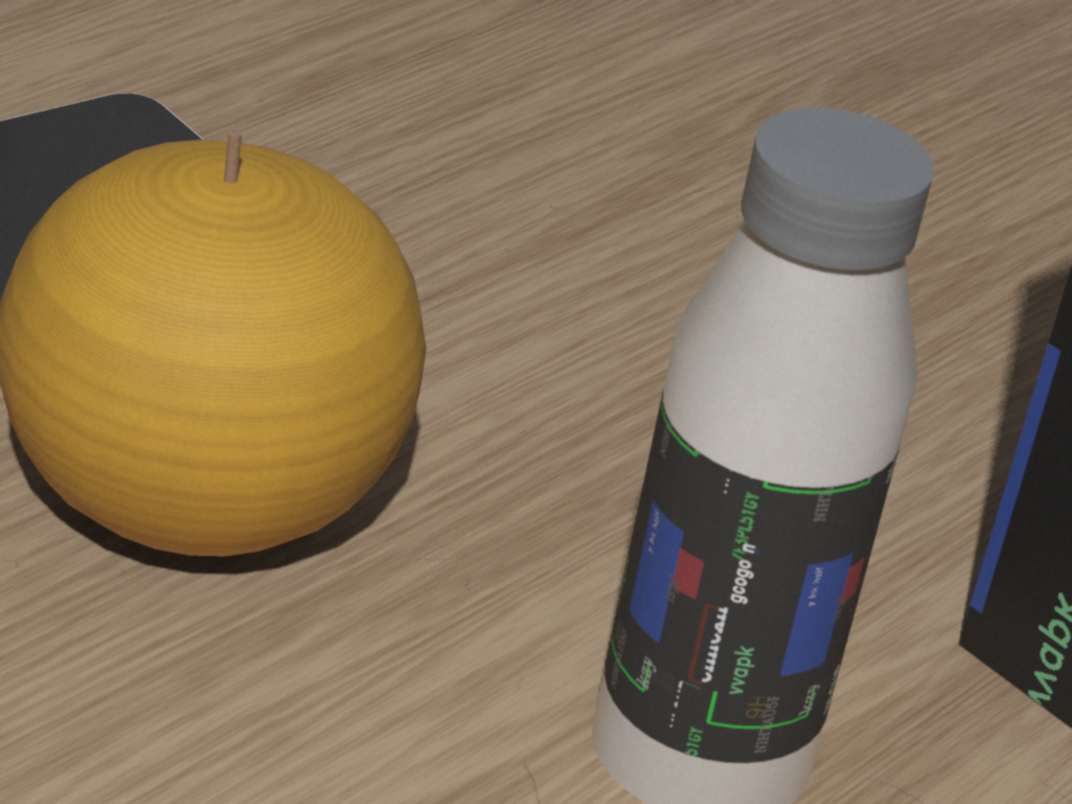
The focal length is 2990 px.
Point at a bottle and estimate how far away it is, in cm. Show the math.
Pixel: (767, 471)
Edges: (653, 436), (888, 488)
Size in pixels = √((888 - 653)² + (488 - 436)²) = 241 px
Physical size ≈ 4.2 cm
Depth = focal length × physical size / size in pixels = 2990 × 4.2 / 241 = 52.1 cm
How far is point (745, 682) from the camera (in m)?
0.532
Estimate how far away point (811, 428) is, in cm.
50.0
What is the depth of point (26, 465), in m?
0.608
